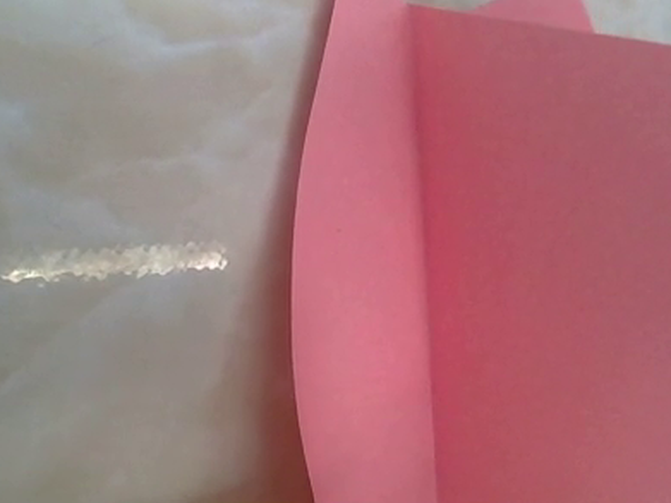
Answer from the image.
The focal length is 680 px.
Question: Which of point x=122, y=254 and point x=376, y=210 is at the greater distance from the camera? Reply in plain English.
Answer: Between point x=122, y=254 and point x=376, y=210, the object deeper in the scene is point x=376, y=210.

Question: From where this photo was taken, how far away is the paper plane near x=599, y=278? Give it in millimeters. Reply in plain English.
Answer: The distance from the camera to the paper plane near x=599, y=278 is 93mm.

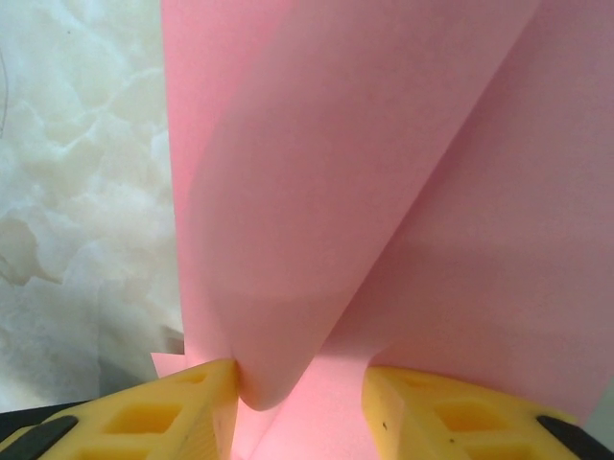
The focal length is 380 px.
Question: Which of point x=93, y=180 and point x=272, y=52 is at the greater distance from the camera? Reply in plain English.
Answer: Between point x=93, y=180 and point x=272, y=52, the object deeper in the scene is point x=93, y=180.

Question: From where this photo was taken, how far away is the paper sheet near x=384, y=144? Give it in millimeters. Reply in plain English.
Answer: The distance from the camera to the paper sheet near x=384, y=144 is 65mm.

